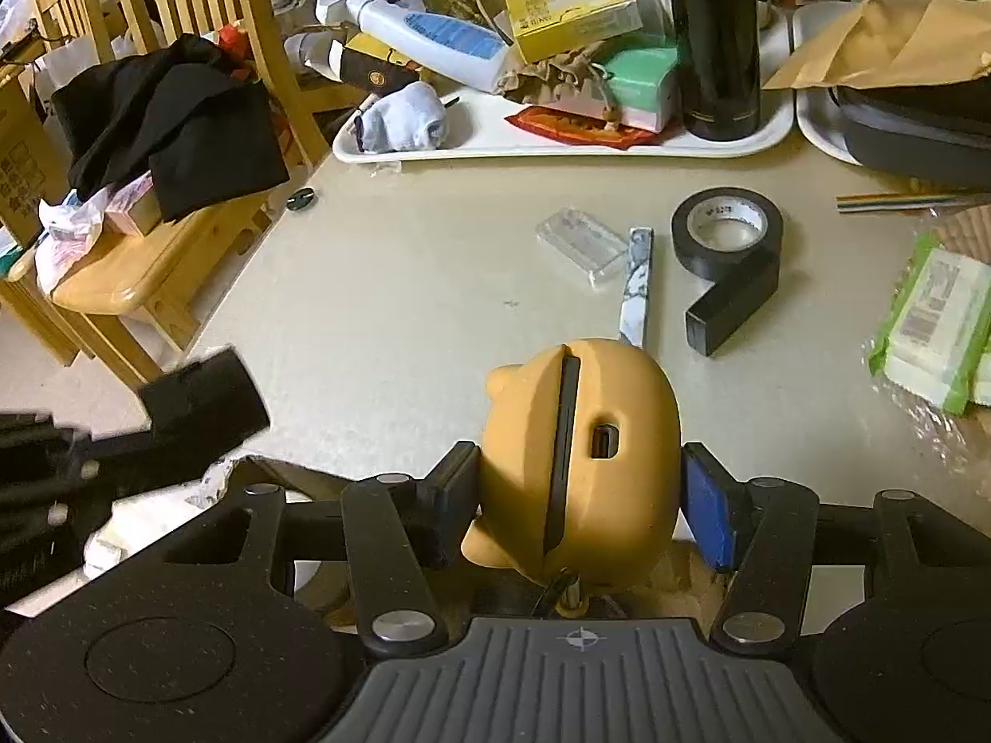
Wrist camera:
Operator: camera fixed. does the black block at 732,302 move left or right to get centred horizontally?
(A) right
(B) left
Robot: B
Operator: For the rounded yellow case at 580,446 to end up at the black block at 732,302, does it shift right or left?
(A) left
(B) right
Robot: B
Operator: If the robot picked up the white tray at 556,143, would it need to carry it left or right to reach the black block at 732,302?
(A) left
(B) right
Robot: B
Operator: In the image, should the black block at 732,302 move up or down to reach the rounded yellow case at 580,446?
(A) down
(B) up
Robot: A
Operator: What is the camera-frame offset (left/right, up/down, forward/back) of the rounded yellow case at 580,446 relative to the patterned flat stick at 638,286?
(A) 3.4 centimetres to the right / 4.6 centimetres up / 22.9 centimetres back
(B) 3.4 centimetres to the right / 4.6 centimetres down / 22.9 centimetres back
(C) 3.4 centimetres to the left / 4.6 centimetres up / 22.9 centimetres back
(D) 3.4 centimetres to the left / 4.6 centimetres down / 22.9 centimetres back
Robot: D
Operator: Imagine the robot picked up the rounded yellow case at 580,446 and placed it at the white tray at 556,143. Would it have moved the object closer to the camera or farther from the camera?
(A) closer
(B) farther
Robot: B
